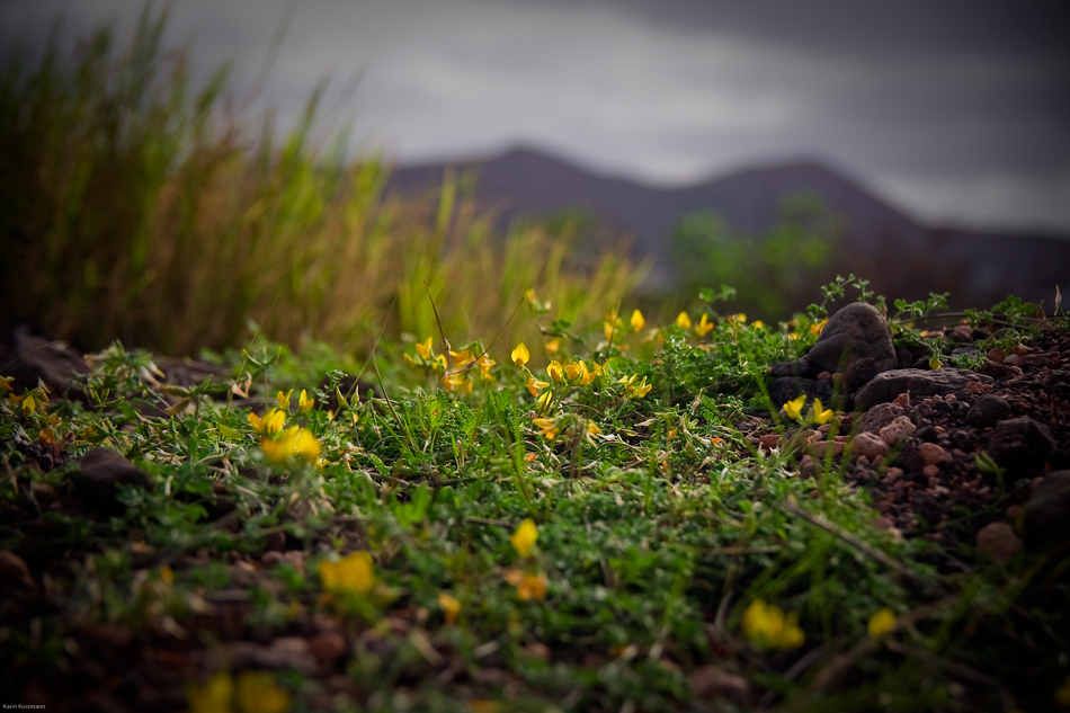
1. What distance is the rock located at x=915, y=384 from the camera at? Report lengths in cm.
About 67.9 centimeters from the camera.
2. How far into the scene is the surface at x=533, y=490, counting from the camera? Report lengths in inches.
Looks like 23.1 inches.
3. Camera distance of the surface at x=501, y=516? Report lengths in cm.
57.0 centimeters.
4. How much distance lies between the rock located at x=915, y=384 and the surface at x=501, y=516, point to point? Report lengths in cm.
roughly 38.5 centimeters
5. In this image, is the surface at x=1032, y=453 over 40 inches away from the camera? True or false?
False.
